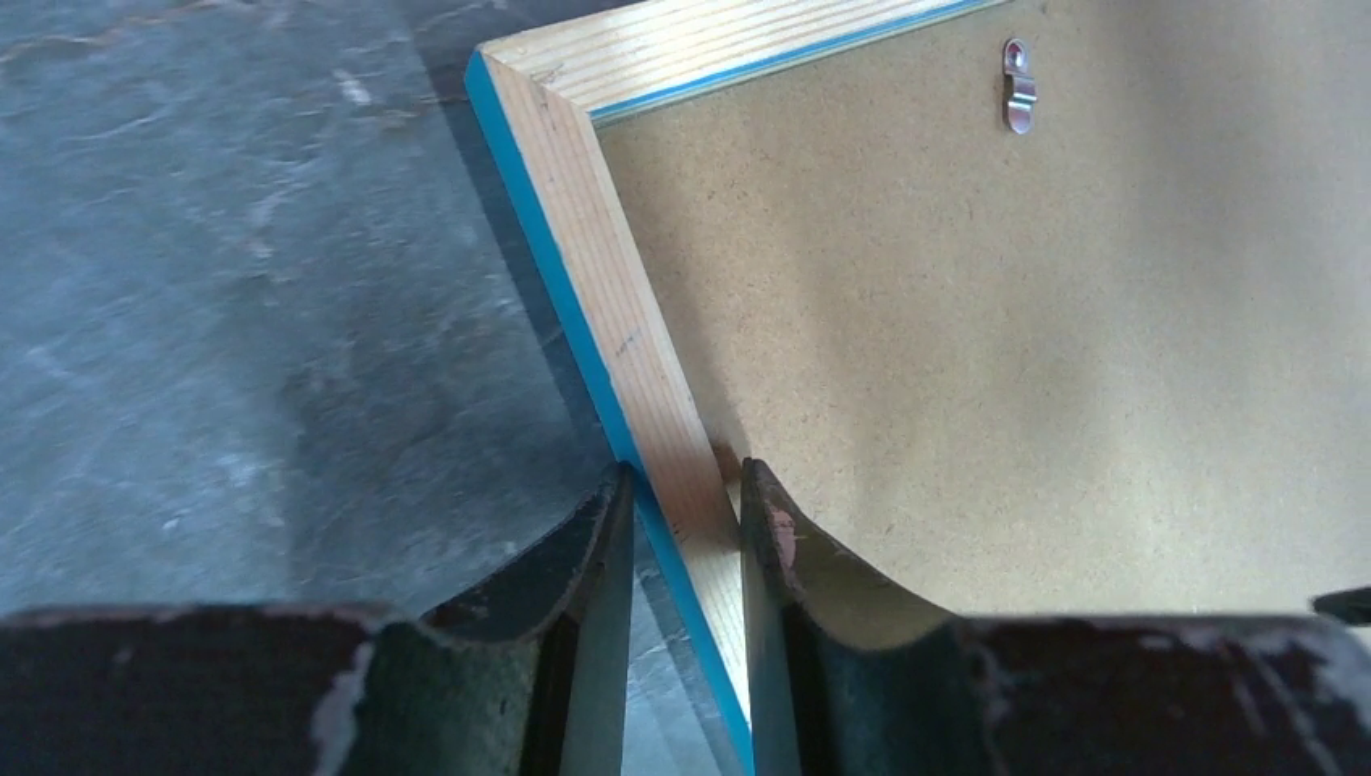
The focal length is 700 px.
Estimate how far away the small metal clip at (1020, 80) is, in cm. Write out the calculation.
True size ≈ 2.4 cm
Opposite edges: (1020, 41), (1020, 133)
Apparent size = 133 − 41 = 92 px
Depth = focal length × true size / apparent size = 700 × 2.4 / 92 = 18.3 cm
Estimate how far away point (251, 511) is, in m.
0.125
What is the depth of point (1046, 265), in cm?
18.8
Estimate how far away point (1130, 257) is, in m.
0.200
